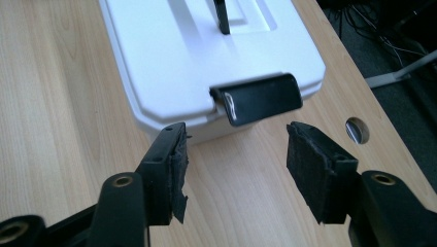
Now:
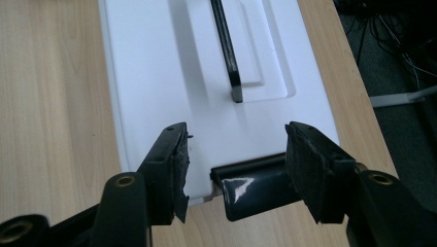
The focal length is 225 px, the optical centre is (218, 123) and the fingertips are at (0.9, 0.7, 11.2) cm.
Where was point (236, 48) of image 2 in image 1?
out of view
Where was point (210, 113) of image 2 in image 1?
[202, 44]
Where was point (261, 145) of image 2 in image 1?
[253, 68]
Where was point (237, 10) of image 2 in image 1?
out of view
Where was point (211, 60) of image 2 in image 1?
[197, 3]
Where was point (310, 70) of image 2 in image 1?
[289, 8]
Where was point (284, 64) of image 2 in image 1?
[265, 4]
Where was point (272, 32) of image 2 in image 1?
out of view
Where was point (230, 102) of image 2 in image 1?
[219, 34]
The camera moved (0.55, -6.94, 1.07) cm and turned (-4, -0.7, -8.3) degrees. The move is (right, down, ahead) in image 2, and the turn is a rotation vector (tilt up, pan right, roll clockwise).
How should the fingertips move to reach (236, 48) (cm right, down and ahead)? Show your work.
Match in image 1: out of view, so can't triangulate
Depth ≈ 18.8 cm
Right of the camera = (x - centre x) * depth / focal length = (236 - 218) * 18.8 / 225 = 1.5 cm
Down from the camera = (y - centre y) * depth / focal length = (48 - 123) * 18.8 / 225 = -6.3 cm
From the fingertips = (right, down, depth) - fingertips = (1.5, -6.3, 18.8) - (0.9, 0.7, 11.2) = (0.6, -7.0, 7.6) cm
Between the fingers? no
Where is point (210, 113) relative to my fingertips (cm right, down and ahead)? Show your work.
Match in image 1: (202, 44)
Lens distortion: small
Corrected for the turn = (202, 44) rotated by (4, 0.7, 8.3) degrees = (217, 25)
Shift in y = 25 - 113 = -88 px
Pixels from centre = 25 - 123 = -98 px
Depth = (focal length * move down - pixels from centre * move ahead) / shift = (225 * (-6.94) - (-98) * 1.07) / (-88) = (-1561.5 - (-104.86)) / (-88) = -1456.64 / (-88) = 16.6 cm
Right of the camera = (x - centre x) * depth / focal length = (210 - 218) * 16.6 / 225 = -0.6 cm
Down from the camera = (y - centre y) * depth / focal length = (113 - 123) * 16.6 / 225 = -0.7 cm
From the fingertips = (right, down, depth) - fingertips = (-0.6, -0.7, 16.6) - (0.9, 0.7, 11.2) = (-1.5, -1.4, 5.4) cm
Between the fingers? no
